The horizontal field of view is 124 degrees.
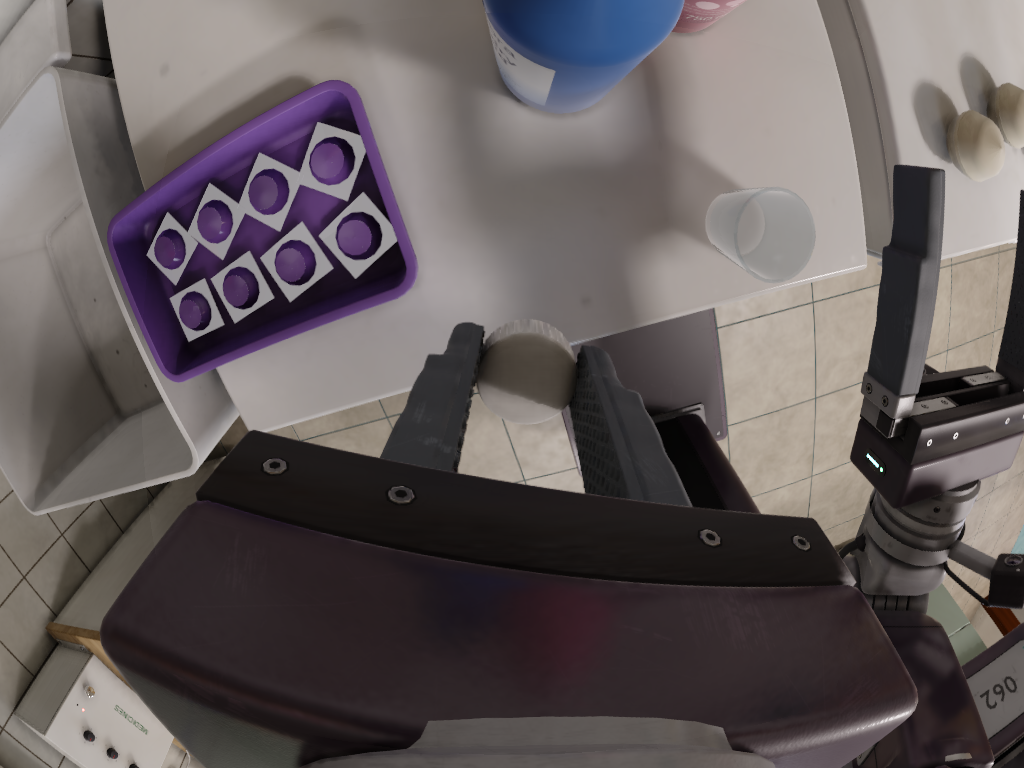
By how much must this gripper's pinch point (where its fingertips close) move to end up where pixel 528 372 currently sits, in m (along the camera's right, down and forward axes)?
(0.000, 0.004, -0.014)

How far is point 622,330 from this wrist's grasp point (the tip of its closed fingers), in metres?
0.195

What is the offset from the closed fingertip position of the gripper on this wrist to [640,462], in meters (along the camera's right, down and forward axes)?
(0.025, 0.027, -0.077)

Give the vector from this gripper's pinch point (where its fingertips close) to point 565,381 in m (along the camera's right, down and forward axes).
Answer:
(0.014, 0.008, -0.012)

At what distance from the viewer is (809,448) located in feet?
4.579

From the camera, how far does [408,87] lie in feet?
0.934

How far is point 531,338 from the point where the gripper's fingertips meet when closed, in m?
0.021

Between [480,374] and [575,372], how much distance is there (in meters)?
0.035

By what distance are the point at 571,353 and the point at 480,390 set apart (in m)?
0.036

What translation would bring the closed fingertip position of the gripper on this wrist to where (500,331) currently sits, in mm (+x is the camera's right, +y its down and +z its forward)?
(-10, -11, -11)

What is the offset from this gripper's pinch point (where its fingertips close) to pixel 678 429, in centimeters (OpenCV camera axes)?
(36.7, 11.0, 82.6)

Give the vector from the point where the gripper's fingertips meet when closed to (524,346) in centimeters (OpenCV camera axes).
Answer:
(-0.2, -0.5, -1.8)

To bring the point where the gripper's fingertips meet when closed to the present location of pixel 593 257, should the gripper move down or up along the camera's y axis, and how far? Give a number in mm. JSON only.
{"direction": "up", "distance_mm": 85}

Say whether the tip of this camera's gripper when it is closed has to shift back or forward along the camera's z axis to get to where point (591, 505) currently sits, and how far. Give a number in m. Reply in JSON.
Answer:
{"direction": "back", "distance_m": 0.111}

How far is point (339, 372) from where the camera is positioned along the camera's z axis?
37.9 centimetres

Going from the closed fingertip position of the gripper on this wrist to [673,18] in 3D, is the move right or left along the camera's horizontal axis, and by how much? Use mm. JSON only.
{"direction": "right", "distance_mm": 56}

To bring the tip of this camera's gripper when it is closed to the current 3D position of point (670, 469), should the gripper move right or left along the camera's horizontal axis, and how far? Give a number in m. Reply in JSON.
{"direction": "right", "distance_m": 0.032}

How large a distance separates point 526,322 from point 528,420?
0.037m

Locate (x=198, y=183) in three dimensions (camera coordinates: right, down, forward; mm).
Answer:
(-253, -162, 299)

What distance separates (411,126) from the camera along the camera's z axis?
0.975ft
